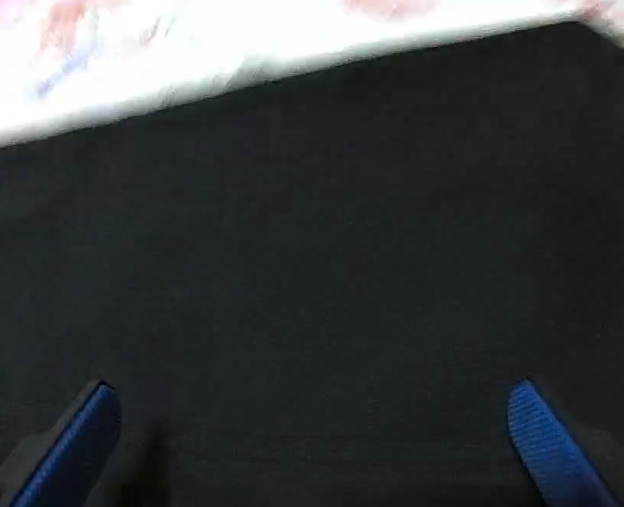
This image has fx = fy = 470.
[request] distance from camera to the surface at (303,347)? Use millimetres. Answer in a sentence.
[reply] The depth of the surface at (303,347) is 148 millimetres.
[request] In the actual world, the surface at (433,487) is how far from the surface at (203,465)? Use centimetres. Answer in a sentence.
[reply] Taking depth into account, the surface at (433,487) and the surface at (203,465) are 6.5 centimetres apart.
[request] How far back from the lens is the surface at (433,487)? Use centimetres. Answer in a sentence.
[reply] Seen from the camera, the surface at (433,487) lies at a depth of 11.4 centimetres.
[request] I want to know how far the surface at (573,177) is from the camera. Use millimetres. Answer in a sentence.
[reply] Seen from the camera, the surface at (573,177) lies at a depth of 177 millimetres.
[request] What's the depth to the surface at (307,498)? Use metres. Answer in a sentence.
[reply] Seen from the camera, the surface at (307,498) lies at a depth of 0.116 metres.
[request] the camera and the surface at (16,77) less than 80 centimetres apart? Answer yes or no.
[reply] Yes
